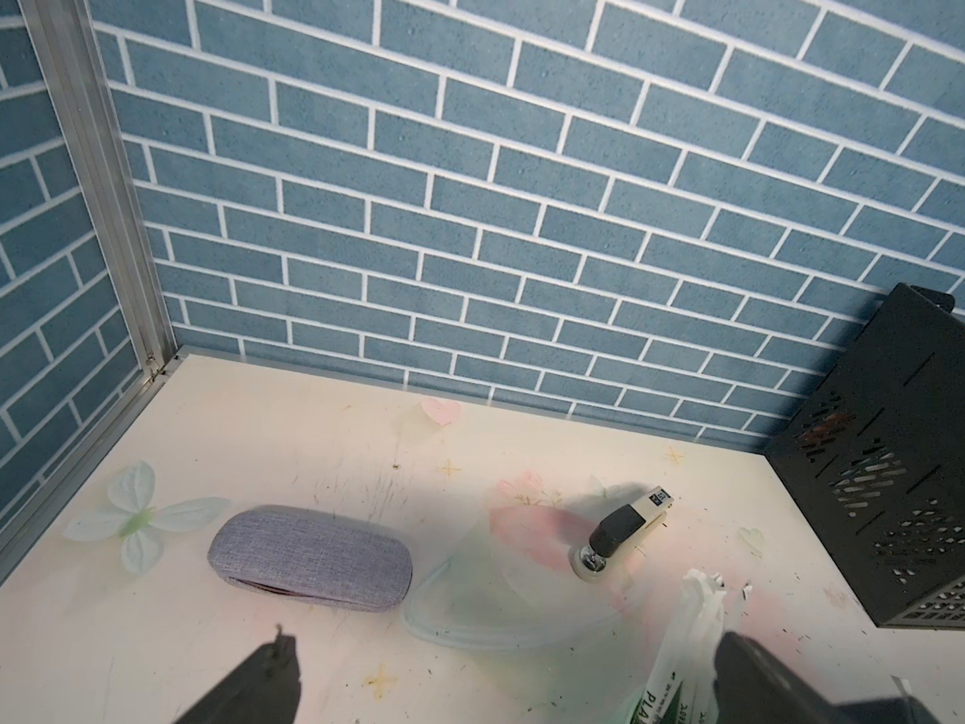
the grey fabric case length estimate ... 16.0cm
